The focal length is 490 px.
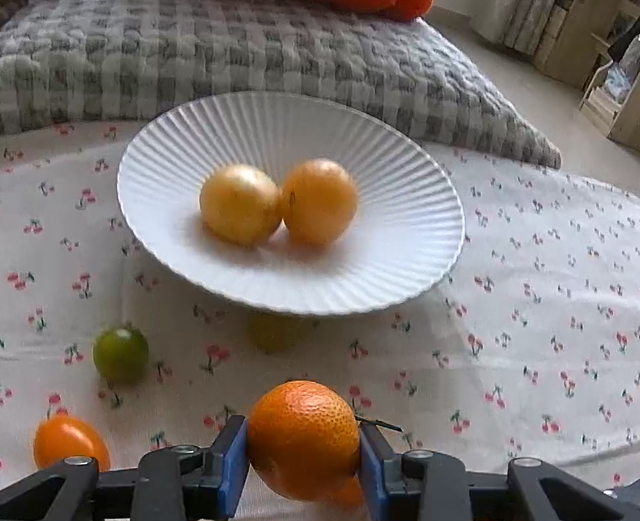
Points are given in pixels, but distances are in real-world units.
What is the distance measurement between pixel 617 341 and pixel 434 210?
0.600 ft

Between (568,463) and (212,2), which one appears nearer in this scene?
(568,463)

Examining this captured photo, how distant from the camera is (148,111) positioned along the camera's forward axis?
0.368 m

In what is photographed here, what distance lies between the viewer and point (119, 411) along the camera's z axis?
0.207 m

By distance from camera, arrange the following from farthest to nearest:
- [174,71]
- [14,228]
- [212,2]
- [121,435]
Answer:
[212,2], [174,71], [14,228], [121,435]

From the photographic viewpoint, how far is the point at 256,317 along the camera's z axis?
0.820ft

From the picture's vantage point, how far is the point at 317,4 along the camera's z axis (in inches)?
19.25

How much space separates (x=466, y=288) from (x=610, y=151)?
1.745m

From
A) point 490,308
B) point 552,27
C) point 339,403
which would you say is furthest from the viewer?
point 552,27

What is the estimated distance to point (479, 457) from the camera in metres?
0.227

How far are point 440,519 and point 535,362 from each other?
250mm

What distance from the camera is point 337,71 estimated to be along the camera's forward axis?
0.406m

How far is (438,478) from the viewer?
8.6cm

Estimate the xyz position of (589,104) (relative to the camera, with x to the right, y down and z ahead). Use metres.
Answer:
(1.171, -0.709, 1.823)

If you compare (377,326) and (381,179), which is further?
(381,179)

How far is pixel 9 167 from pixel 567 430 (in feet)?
1.389

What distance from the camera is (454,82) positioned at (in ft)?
1.463

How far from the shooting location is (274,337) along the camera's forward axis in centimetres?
24.6

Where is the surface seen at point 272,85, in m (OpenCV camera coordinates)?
(-0.038, -0.147, 0.389)

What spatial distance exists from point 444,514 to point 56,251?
0.269 metres

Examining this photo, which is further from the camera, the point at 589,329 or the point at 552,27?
the point at 552,27

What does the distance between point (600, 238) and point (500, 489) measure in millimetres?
421

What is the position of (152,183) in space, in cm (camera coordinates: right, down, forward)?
(-9.8, -4.7, 27.4)
